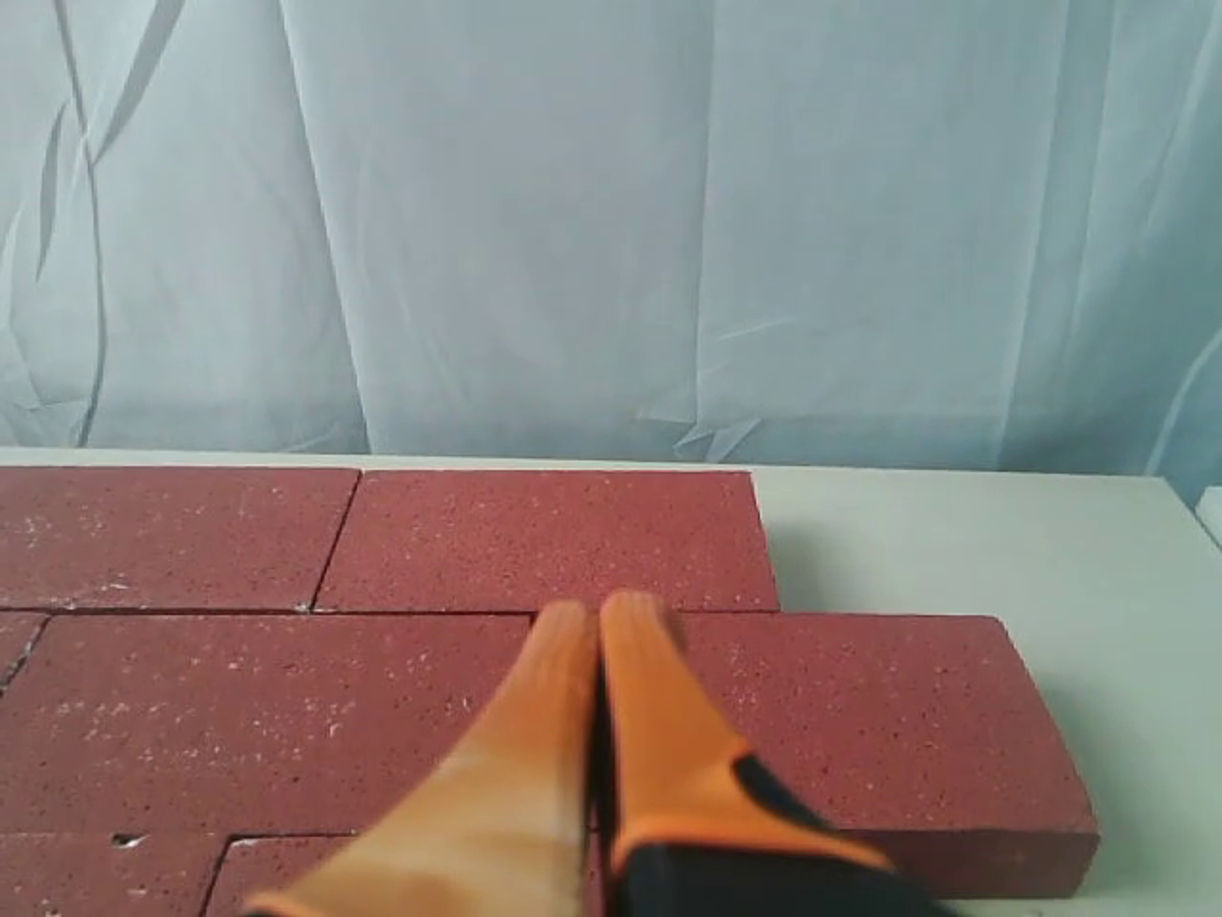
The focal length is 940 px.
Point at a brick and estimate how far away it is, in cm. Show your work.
Location: (434, 539)
Opposite edges: (340, 541), (764, 541)
Size in pixels = 764 - 340 = 424 px
Real size: about 23.5 cm
Depth = focal length * real size / size in pixels = 940 * 23.5 / 424 = 52.1 cm
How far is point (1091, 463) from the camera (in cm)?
68.1
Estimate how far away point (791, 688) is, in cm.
44.1
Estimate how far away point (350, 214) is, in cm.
63.1
